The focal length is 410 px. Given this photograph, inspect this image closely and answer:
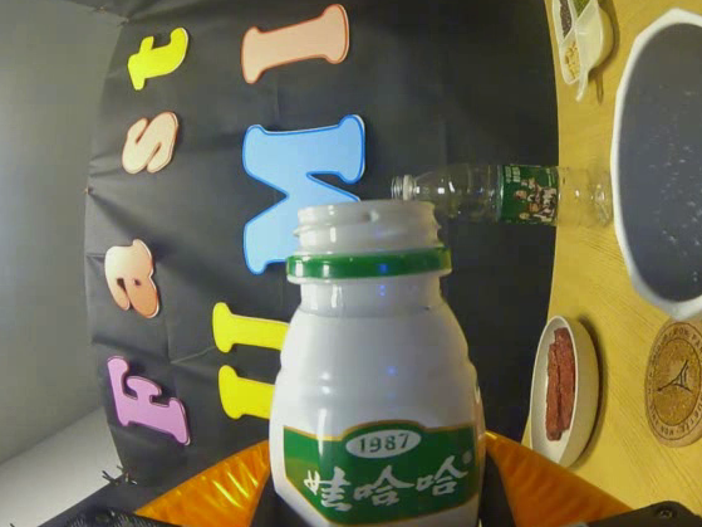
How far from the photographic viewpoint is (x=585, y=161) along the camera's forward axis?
0.42 meters

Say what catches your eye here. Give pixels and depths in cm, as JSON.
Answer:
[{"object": "white plastic bottle", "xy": [377, 432], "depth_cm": 8.2}]

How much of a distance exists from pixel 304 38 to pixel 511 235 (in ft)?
2.25

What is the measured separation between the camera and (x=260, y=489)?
0.10 meters

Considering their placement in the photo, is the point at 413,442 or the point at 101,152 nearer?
the point at 413,442

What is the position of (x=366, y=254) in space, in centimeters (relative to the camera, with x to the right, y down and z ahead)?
(0.3, -0.2, 9.1)

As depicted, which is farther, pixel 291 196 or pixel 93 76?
pixel 93 76

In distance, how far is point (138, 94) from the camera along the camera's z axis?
1037 millimetres

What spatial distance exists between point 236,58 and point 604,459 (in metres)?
1.12

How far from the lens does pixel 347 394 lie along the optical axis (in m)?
0.09

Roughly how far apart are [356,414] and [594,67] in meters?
0.46

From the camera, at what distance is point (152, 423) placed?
42.41 inches

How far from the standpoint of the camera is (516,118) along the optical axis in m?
0.69

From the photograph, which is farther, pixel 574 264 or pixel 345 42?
pixel 345 42

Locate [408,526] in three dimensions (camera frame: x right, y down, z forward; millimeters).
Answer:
(12, 75, 82)

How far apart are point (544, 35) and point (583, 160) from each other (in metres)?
0.44

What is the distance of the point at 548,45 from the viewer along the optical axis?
0.64 m

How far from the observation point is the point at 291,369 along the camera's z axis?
0.314 ft
